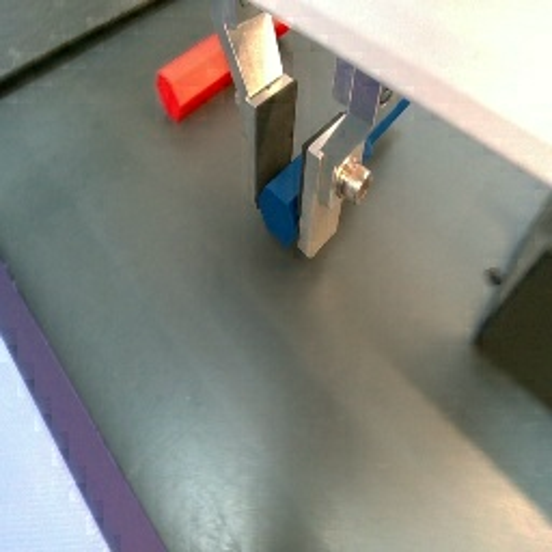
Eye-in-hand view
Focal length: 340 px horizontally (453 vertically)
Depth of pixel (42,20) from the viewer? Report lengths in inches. Relative to the camera, pixel (42,20) sits at a depth of 8.5in.
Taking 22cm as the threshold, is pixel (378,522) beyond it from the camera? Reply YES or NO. NO
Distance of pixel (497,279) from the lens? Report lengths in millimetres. The z-distance from the camera to pixel (497,279) is 151mm.
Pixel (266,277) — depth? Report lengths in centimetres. Pixel (266,277) has a depth from the camera of 15.2cm.
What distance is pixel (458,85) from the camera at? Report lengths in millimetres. Along the camera's viewing axis, pixel (458,85) is 60mm out.
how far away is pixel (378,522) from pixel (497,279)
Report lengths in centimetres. The 3D distance between pixel (497,279) and pixel (378,522) comes to 9.9cm.
